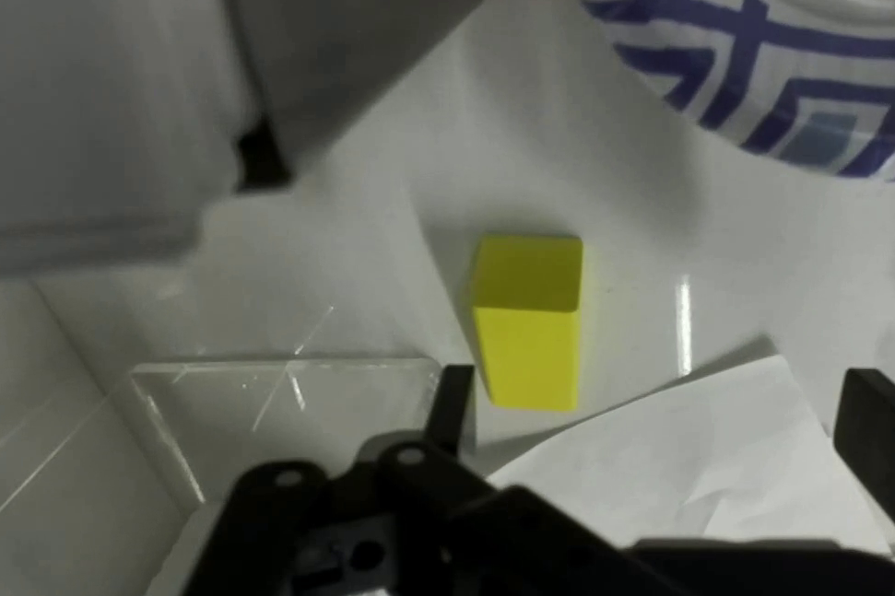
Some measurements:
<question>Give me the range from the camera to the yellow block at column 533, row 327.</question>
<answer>7.5in</answer>
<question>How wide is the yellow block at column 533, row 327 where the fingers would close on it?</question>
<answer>1.2in</answer>
